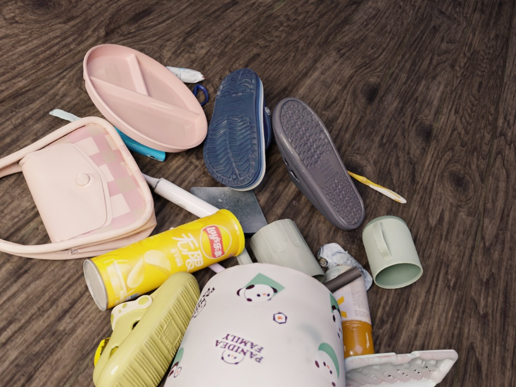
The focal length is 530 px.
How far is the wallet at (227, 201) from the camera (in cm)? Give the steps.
Opposite edges: (193, 187), (253, 234)
Actual span across the view ≈ 12.5 cm
Apparent span = √((253 - 193)² + (234 - 187)²) = 76 px
Distance = focal length × actual span / apparent span = 530 × 12.5 / 76 = 87.2 cm
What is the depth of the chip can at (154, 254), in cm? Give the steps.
Opposite edges: (88, 289), (243, 231)
Actual span across the view ≈ 22.4 cm
Apparent span = √((243 - 88)² + (289 - 231)²) = 165 px
Distance = focal length × actual span / apparent span = 530 × 22.4 / 165 = 72.0 cm
